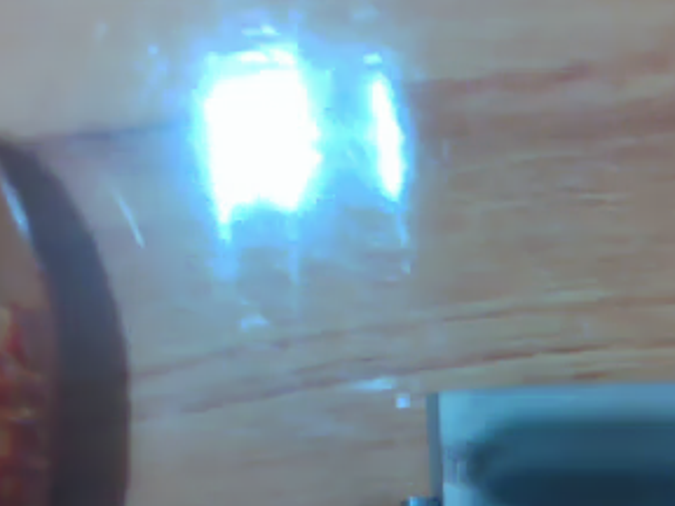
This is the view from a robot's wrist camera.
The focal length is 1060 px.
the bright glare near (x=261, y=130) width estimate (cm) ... 3.1
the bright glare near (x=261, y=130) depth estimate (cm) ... 28.5
